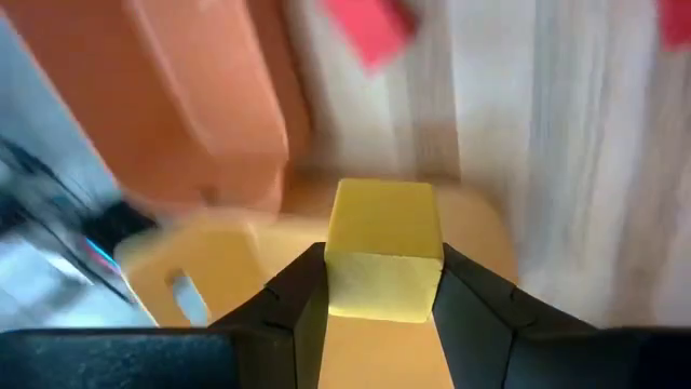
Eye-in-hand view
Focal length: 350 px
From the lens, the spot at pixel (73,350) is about 1.4 inches away.
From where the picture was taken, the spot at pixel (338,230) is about 3.6 inches away.
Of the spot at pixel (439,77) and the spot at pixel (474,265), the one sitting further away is the spot at pixel (439,77).
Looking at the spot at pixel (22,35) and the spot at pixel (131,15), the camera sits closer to the spot at pixel (22,35).
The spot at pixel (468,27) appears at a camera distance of 7.9 inches.
